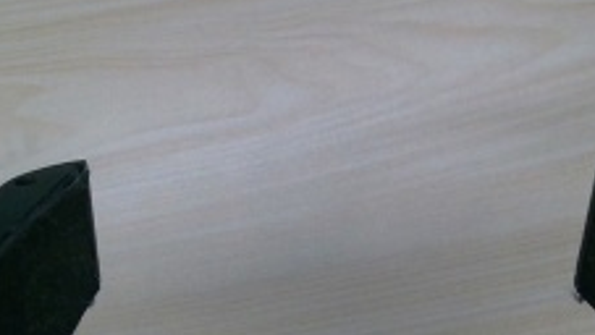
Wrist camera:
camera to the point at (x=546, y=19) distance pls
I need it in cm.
Somewhere near 23.6 centimetres.
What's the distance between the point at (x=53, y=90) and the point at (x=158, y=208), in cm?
Close to 7.0 centimetres.
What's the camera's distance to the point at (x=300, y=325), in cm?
I'd say 19.7 centimetres.
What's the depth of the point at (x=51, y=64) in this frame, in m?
0.240 metres, roughly.
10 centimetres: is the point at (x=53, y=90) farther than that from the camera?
Yes.
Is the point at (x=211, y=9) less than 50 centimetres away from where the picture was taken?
Yes.
